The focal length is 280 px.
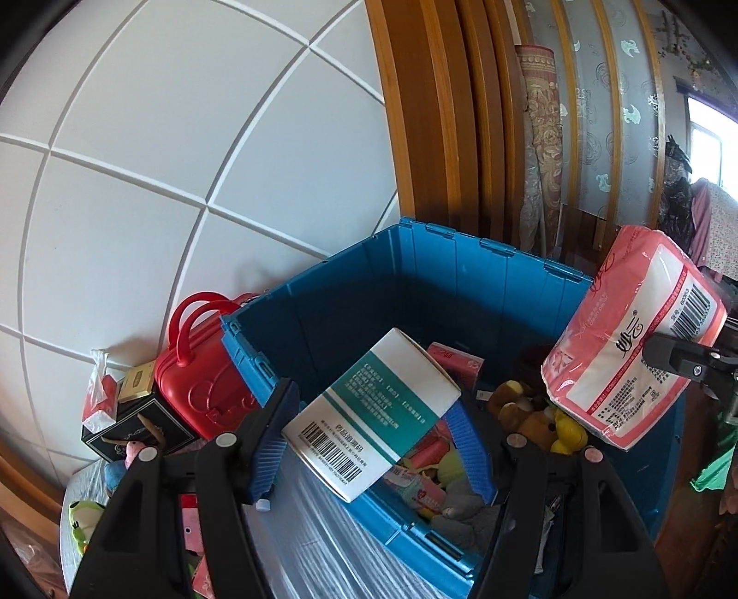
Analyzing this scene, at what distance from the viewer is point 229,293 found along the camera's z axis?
0.59m

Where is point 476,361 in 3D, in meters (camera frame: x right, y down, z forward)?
(0.205, 0.094, 0.509)

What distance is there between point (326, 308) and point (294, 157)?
339 millimetres

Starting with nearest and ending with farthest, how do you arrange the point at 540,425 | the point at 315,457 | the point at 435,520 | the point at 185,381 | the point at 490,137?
the point at 315,457, the point at 435,520, the point at 540,425, the point at 185,381, the point at 490,137

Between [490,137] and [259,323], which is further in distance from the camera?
[490,137]

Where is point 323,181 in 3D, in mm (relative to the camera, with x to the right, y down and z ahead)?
(-103, -300, 597)

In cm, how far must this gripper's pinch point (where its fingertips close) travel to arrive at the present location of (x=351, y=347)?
45.3

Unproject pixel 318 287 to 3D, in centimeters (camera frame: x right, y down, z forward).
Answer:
(-8.6, -4.3, 48.0)

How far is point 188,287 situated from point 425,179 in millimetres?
594

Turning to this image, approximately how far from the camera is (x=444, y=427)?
1.454 ft

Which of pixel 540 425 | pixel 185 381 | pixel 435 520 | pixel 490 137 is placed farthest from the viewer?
pixel 490 137

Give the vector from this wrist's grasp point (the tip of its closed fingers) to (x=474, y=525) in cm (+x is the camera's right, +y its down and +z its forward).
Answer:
(12.2, 21.1, 11.1)

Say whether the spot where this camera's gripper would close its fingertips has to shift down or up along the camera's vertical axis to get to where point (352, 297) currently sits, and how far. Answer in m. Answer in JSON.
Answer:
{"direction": "up", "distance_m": 0.063}

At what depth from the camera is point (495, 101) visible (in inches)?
22.04

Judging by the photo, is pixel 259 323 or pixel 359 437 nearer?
pixel 359 437

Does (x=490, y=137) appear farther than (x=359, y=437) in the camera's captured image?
Yes

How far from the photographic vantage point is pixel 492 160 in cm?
65.2

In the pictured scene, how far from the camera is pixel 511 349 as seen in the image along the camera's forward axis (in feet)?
1.57

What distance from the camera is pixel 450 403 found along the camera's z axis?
0.09 meters

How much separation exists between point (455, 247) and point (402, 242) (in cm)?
12.7

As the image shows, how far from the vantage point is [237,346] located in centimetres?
33.9

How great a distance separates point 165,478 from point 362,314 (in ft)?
1.71

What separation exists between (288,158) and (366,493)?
603 mm

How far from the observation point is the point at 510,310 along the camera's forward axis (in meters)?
0.45

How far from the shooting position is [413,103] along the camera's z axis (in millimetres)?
496

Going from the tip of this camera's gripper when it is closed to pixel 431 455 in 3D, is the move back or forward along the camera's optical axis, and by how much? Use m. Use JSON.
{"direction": "forward", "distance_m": 0.264}

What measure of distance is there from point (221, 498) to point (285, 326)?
0.43 metres
